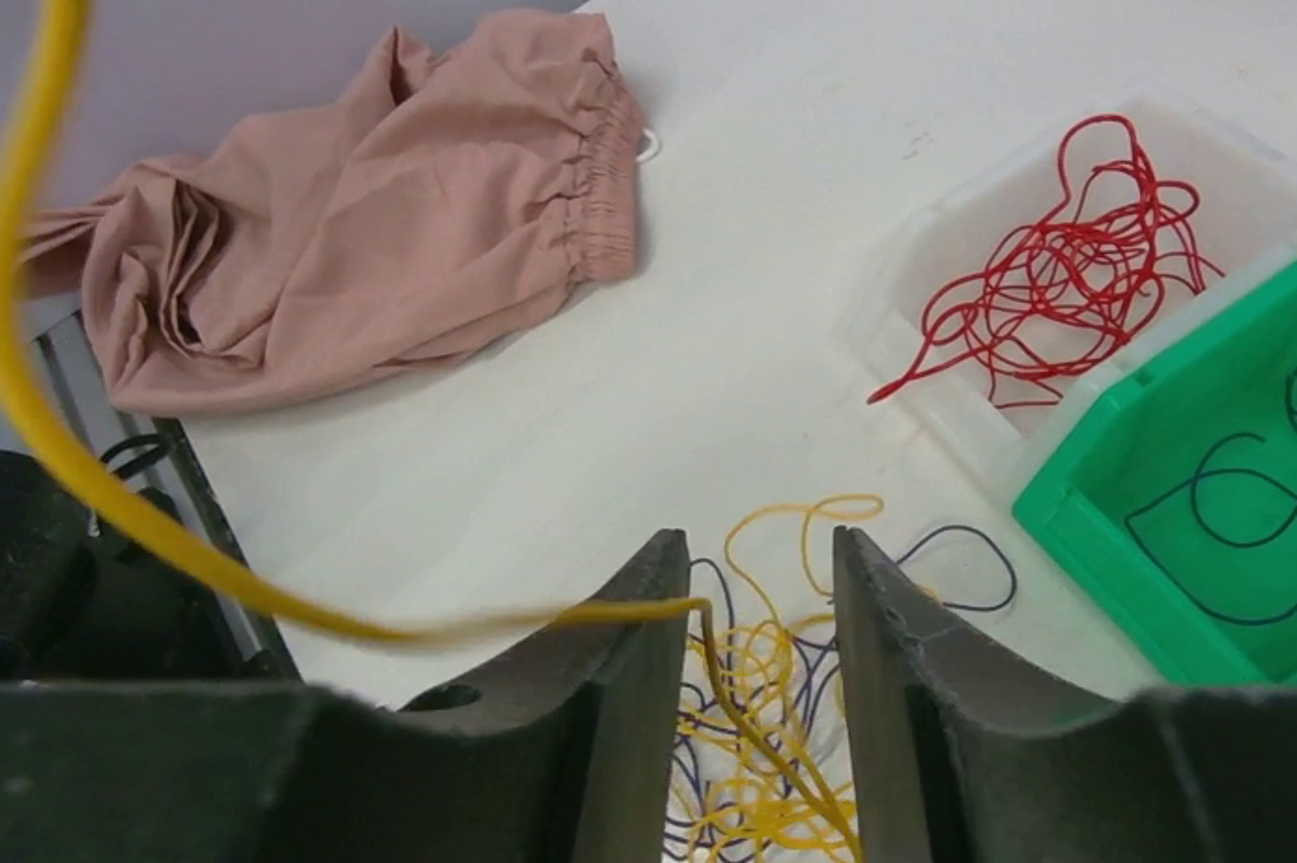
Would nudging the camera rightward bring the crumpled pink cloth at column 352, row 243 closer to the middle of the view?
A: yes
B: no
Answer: B
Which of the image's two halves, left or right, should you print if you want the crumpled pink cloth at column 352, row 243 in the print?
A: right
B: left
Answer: B
